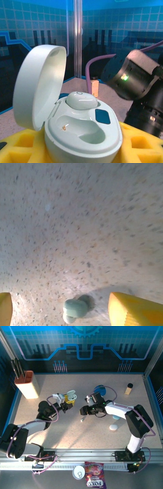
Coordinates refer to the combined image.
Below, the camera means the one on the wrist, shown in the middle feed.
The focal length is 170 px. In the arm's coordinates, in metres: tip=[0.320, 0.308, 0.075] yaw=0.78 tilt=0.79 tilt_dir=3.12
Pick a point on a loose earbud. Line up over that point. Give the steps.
Loose earbud: pixel (73, 310)
Spot straight below the gripper: (102, 282)
Offset right in the picture ≈ -0.022 m
Offset up in the picture ≈ -0.023 m
Picture right, in the arm's axes = (cos(yaw), sin(yaw)) = (cos(0.78), sin(0.78)) = (0.711, 0.703)
Picture up, in the arm's axes = (-sin(yaw), cos(yaw)) = (-0.703, 0.711)
Move = offset right × picture right + offset up × picture up = -0.022 × (0.711, 0.703) + (-0.023) × (-0.703, 0.711) = (0.001, -0.032) m
New position = tip + move = (0.320, 0.308) + (0.001, -0.032) = (0.321, 0.276) m
Length of the move = √(0.001² + (-0.032)²) = 0.032 m
Already lined up (within 0.02 m)? 0.032 ≥ 0.02, so no
